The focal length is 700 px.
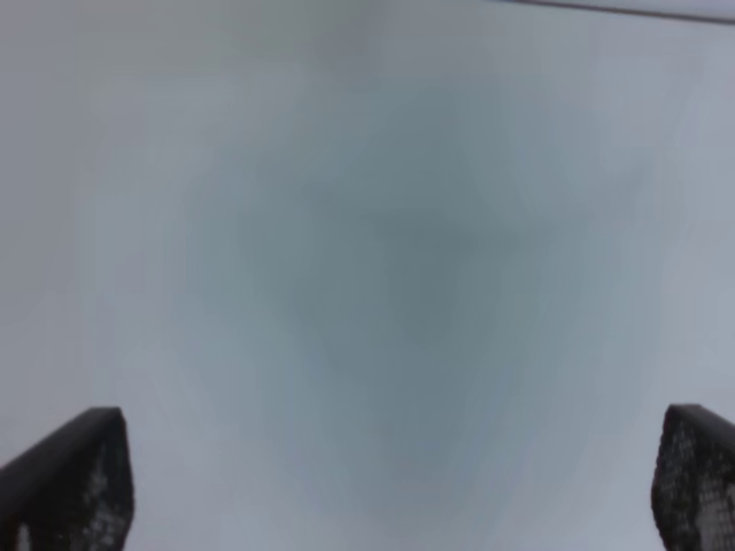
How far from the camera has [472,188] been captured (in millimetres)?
284

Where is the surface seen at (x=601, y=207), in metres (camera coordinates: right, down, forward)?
(0.093, -0.028, 0.284)

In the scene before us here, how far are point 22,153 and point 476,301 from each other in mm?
192

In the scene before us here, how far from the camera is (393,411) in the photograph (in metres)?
0.281

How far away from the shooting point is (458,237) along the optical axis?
0.284 m

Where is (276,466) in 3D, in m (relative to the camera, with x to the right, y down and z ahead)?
(-0.037, 0.076, 0.280)

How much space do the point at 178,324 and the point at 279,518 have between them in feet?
0.286

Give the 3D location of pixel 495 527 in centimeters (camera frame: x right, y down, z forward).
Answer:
(5.0, 10.0, 28.0)

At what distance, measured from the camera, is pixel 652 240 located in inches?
11.17

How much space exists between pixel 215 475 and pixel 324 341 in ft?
0.225

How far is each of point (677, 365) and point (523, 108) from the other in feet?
0.395

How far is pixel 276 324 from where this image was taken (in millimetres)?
282

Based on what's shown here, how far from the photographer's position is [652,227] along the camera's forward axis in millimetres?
284

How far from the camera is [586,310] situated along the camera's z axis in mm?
283

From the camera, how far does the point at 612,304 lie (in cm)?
28.3

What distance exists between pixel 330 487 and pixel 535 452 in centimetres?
8.3

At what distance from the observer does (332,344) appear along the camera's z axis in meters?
0.282

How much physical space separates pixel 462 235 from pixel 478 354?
4.8 centimetres
